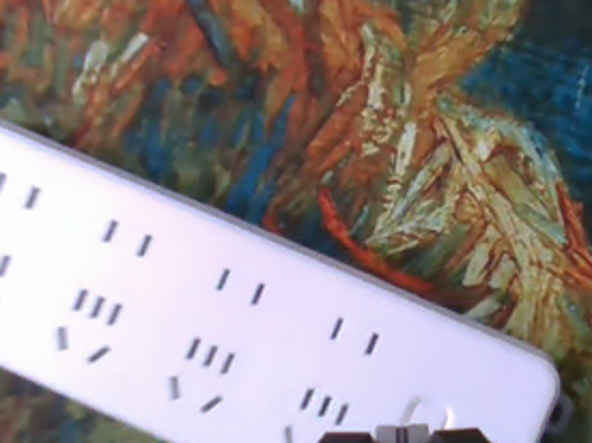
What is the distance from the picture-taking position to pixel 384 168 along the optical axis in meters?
0.35

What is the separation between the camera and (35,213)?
0.35 m

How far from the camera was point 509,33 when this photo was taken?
34.3 cm

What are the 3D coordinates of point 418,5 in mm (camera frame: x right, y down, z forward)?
(44, -79, 349)

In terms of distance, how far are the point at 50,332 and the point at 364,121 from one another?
130 millimetres

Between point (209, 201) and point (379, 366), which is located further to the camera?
point (209, 201)

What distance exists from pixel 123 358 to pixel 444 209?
121 mm

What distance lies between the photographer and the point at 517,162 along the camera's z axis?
1.124 ft

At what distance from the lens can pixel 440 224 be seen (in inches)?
13.70

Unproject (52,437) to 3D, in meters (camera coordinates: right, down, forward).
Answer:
(-0.088, 0.079, 0.376)

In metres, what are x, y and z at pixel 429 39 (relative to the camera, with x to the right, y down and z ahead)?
(0.048, -0.066, 0.349)

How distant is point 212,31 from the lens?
36.4cm

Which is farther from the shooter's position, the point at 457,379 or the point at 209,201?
the point at 209,201

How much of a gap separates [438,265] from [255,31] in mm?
110

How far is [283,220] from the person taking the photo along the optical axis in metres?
0.36

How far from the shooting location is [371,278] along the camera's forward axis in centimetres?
34.1

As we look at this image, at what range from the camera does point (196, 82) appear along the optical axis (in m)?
0.36

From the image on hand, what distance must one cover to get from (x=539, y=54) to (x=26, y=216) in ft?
0.61

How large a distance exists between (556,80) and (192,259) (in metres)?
0.14

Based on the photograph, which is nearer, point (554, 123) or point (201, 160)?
point (554, 123)

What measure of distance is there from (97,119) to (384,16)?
4.44 inches
